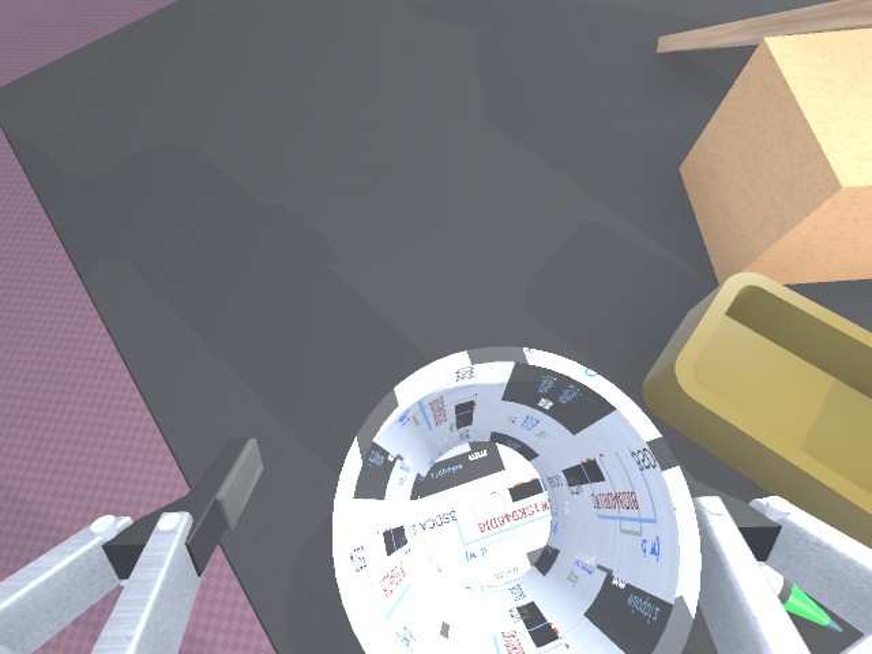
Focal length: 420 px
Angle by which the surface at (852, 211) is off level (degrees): 90
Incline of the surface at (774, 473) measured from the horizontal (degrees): 90
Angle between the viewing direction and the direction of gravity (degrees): 23
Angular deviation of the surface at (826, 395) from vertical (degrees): 90
